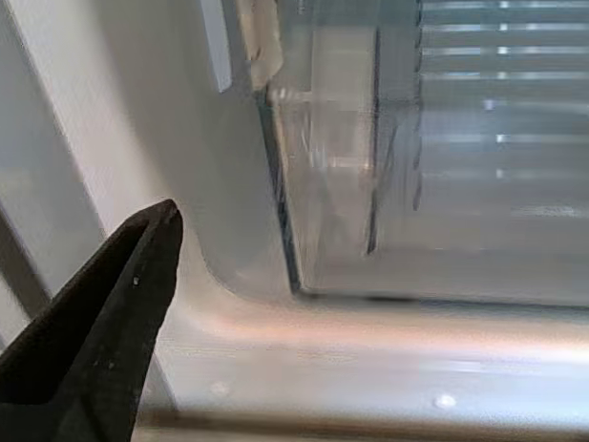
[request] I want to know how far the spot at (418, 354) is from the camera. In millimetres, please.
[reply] 192 millimetres
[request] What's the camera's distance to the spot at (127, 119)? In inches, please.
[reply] 6.3 inches
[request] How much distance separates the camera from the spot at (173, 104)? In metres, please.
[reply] 0.160 metres
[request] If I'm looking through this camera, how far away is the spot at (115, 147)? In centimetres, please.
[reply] 16.5 centimetres
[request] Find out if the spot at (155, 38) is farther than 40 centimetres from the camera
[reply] no
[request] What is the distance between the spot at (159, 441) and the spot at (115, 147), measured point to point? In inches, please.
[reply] 4.4 inches
